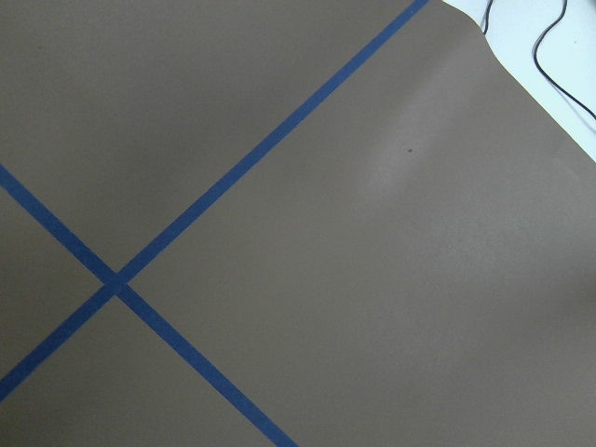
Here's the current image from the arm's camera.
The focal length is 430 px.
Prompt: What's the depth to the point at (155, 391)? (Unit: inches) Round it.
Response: Around 11 inches.

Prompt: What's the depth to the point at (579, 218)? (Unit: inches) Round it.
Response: Around 17 inches.

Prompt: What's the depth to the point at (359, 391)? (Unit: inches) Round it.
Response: Around 13 inches.

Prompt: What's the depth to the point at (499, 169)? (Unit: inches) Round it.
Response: Around 16 inches.

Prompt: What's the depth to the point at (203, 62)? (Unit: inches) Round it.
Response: Around 14 inches.

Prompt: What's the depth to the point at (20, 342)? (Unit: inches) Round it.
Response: Around 11 inches.

